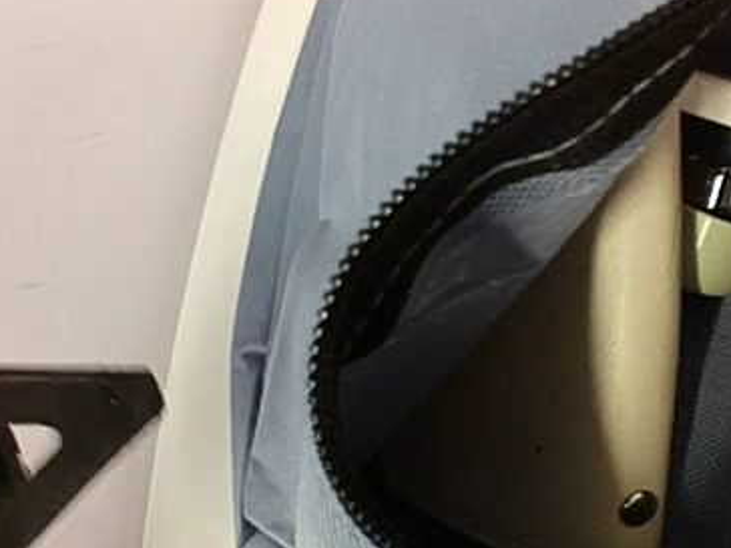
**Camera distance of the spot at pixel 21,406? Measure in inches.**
5.3 inches

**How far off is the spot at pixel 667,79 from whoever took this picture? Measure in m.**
0.095 meters

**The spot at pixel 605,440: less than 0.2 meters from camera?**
yes

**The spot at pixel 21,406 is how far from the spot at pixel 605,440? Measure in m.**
0.120 meters

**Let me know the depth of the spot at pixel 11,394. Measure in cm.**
13.4 centimeters

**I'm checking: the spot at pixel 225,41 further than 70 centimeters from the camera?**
no

